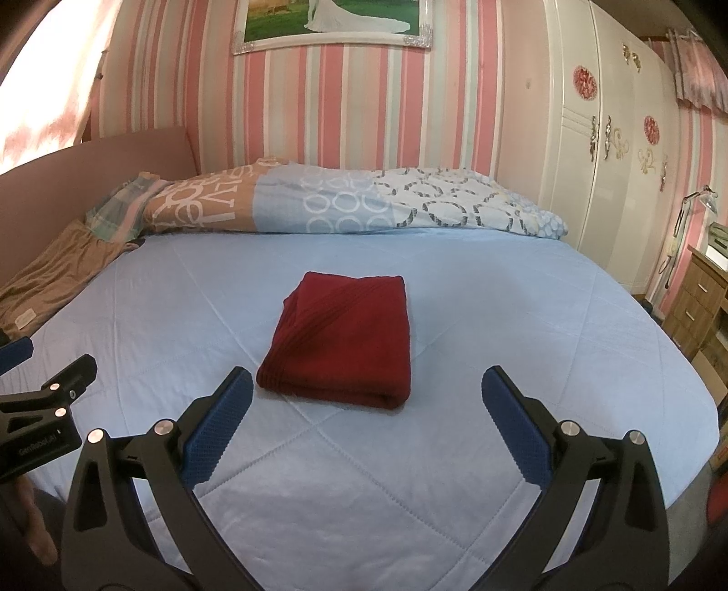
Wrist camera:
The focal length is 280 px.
(1) Measure how far point 430,164 and the red garment at 339,339 are from each other. Round it. Use a full sentence.
Solution: The direct distance between point 430,164 and the red garment at 339,339 works out to 169 cm.
(2) Where in the image can you see the blue bed?
Solution: 500,318
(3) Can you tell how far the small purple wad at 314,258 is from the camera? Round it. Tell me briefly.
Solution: I can't spot any small purple wad.
(4) Please verify whether the lens is less than 40 cm from point 486,284. (yes/no)
Solution: No
(5) Say the depth of point 324,82. Round it. Tell me briefly.
Solution: Point 324,82 sits 144 cm from the camera.
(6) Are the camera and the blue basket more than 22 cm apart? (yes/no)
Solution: This photo doesn't show any blue basket.
